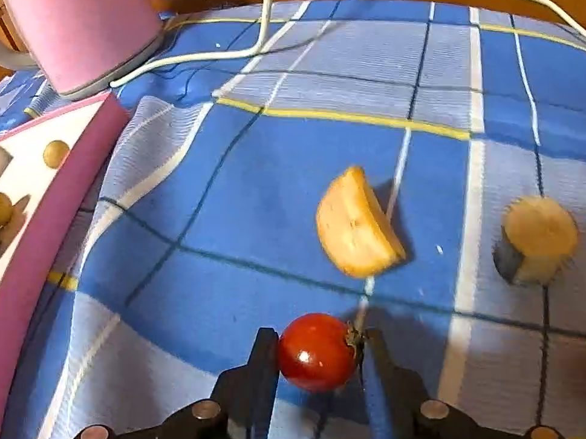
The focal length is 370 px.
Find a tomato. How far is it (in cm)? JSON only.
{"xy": [318, 359], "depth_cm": 11.0}
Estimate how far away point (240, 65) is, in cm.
27.0
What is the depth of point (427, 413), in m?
0.077
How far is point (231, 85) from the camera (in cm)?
24.9
